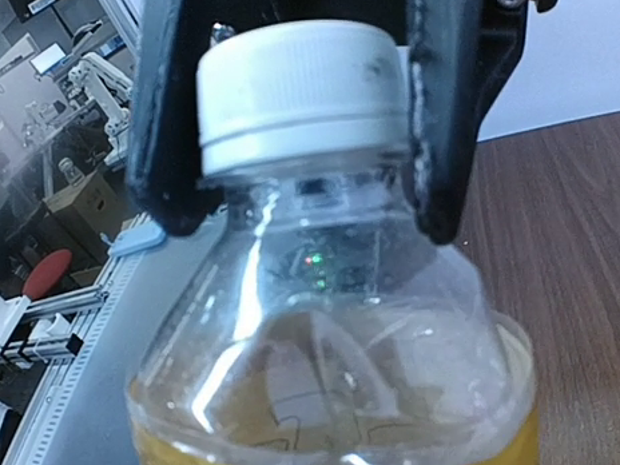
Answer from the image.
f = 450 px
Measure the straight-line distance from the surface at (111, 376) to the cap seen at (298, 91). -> 63.7 cm.
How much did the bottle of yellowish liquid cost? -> The photo can't tell us that.
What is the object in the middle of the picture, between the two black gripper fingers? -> It is a clear plastic bottle with a white cap and yellowish liquid inside.
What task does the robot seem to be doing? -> The gripper seems to be grasping a bottle by its cap, perhaps to lift it or open it.
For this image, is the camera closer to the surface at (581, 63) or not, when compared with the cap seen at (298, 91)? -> No.
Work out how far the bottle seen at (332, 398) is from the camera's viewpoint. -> 4.2 cm.
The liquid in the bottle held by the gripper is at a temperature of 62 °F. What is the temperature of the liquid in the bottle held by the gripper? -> 62 °F
